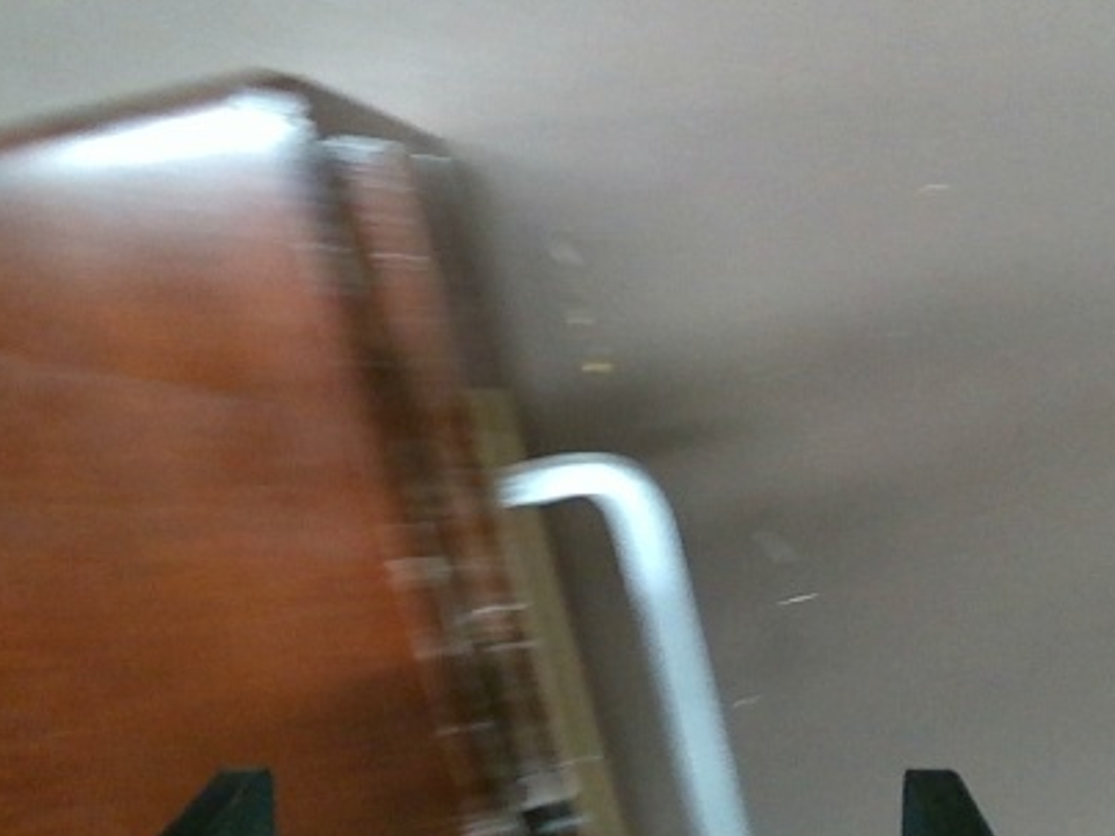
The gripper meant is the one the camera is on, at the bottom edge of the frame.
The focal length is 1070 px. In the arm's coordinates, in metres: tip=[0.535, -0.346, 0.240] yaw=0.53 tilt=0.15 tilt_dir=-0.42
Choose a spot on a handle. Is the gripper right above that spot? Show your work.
Handle: pixel (638, 517)
Spot straight below the gripper: (572, 424)
Gap right in the picture ≈ 0.016 m
Gap up in the picture ≈ 0.002 m
Picture right, in the arm's axes = (cos(yaw), sin(yaw)) = (cos(0.53), sin(0.53)) = (0.863, 0.506)
Picture up, in the arm's axes = (-sin(yaw), cos(yaw)) = (-0.506, 0.863)
Move = gap right * picture right + gap up * picture up = 0.016 * (0.863, 0.506) + 0.002 * (-0.506, 0.863) = (0.013, 0.010) m
Target = tip + move = (0.535, -0.346) + (0.013, 0.010) = (0.548, -0.336) m
Distance to move = sqrt(0.013^2 + 0.010^2) = 0.016 m
Lined up (within 0.02 m)? 0.016 < 0.02, so yes
